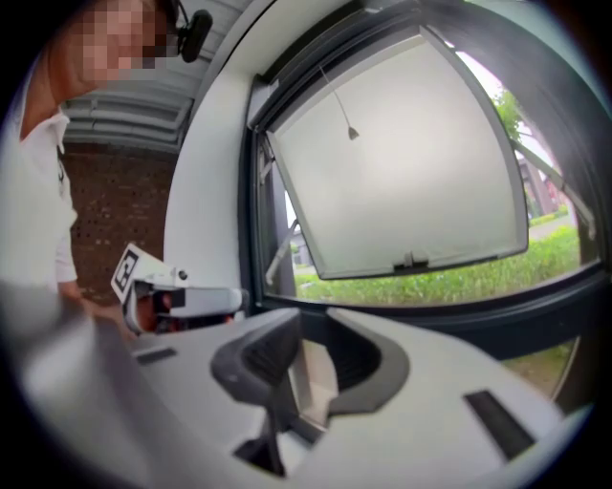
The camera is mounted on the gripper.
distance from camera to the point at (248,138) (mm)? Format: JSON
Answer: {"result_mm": 564}
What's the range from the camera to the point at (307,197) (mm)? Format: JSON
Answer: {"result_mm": 638}
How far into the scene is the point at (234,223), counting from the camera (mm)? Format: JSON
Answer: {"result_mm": 509}
